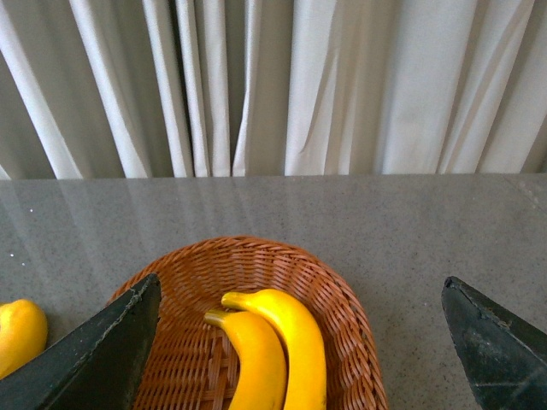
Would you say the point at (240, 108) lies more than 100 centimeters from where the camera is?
nope
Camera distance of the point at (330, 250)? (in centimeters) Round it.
It's 46 centimeters away.
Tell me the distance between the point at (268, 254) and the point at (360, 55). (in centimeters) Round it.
Somewhere around 35 centimeters.
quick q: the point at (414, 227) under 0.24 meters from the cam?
nope
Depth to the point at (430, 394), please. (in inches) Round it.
Roughly 12 inches from the viewpoint.
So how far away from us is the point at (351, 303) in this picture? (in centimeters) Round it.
30 centimeters.
